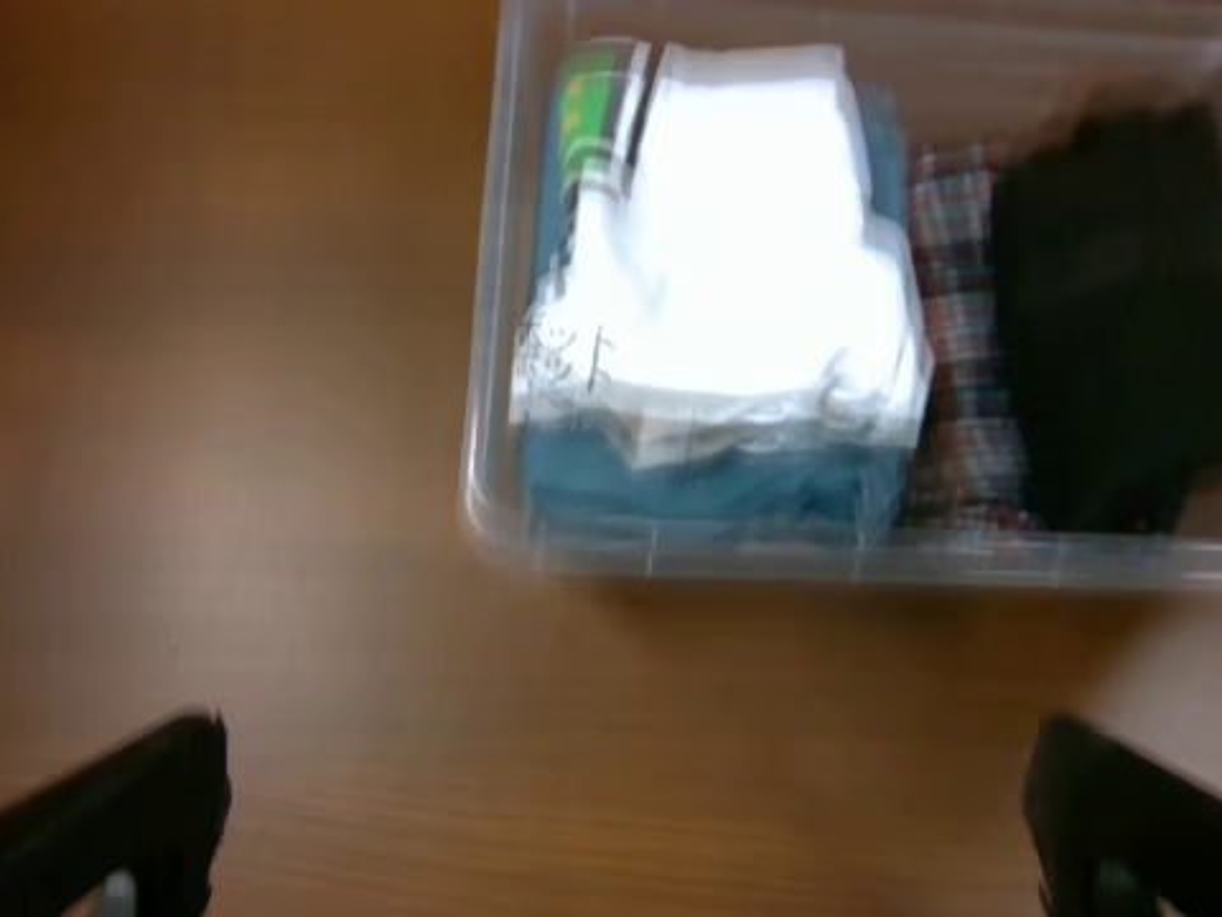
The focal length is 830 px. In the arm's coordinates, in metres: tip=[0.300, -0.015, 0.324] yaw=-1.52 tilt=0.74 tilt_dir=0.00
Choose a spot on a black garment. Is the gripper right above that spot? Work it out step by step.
Black garment: at (1149, 345)
Where the gripper would land: (599, 710)
Offset right in the picture ≈ 0.223 m
Offset up in the picture ≈ 0.148 m
Picture right, in the arm's axes = (cos(yaw), sin(yaw)) = (cos(-1.52), sin(-1.52)) = (0.051, -0.999)
Picture up, in the arm's axes = (-sin(yaw), cos(yaw)) = (0.999, 0.051)
Move = offset right × picture right + offset up × picture up = 0.223 × (0.051, -0.999) + 0.148 × (0.999, 0.051) = (0.159, -0.215) m
Goal = tip + move = (0.300, -0.015) + (0.159, -0.215) = (0.459, -0.230) m
Length of the move = √(0.159² + (-0.215)²) = 0.267 m
Lined up (within 0.02 m)? 0.267 ≥ 0.02, so no
